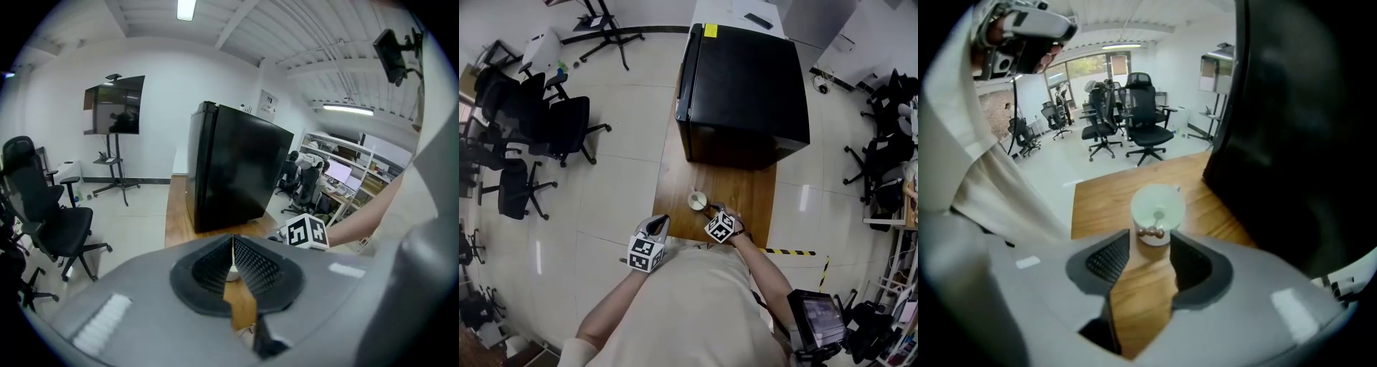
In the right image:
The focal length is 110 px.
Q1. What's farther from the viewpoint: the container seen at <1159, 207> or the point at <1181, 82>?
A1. The point at <1181, 82>

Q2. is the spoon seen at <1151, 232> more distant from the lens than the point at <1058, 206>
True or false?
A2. False

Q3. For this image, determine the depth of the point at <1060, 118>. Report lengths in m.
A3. 2.6 metres

